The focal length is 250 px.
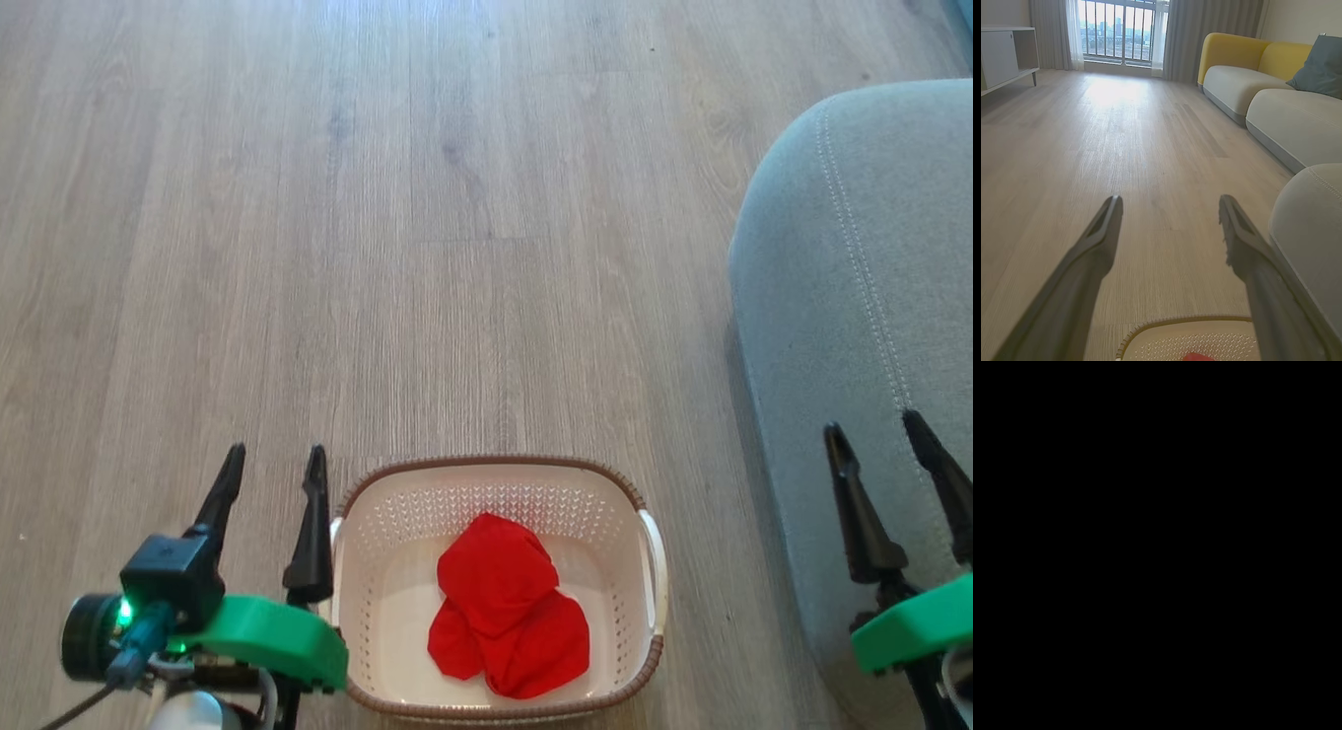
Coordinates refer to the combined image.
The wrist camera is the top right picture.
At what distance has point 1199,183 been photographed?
113.1 centimetres

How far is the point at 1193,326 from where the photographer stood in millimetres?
444

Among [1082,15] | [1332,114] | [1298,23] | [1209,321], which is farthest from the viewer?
[1082,15]

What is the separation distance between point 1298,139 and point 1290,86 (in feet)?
2.702

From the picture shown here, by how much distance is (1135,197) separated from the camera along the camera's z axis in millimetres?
999

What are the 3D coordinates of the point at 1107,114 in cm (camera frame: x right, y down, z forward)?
(-39.8, -48.9, 183.4)

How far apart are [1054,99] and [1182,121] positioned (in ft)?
3.495

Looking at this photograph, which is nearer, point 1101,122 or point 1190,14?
point 1101,122

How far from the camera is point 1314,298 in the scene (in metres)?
0.521

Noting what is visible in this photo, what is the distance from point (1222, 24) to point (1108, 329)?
3.764 meters

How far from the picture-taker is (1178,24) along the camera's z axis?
10.405 ft

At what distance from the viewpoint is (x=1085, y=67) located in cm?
334.9

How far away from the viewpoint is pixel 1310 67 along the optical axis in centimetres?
166.9

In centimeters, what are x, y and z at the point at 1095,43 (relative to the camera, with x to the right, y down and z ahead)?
(-89.7, -186.0, 330.3)

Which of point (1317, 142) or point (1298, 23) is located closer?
point (1317, 142)

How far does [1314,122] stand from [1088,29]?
319.9 cm

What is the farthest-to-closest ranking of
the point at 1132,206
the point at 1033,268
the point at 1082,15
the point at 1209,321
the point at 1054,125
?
1. the point at 1082,15
2. the point at 1054,125
3. the point at 1132,206
4. the point at 1033,268
5. the point at 1209,321

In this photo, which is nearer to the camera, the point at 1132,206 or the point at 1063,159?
the point at 1132,206

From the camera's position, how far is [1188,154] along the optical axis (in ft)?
4.523

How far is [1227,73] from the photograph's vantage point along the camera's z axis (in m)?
2.138

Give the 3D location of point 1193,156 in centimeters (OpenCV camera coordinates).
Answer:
(17.3, -13.3, 136.1)

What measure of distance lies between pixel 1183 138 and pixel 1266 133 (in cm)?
51.8

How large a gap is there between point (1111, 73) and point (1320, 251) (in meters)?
3.443
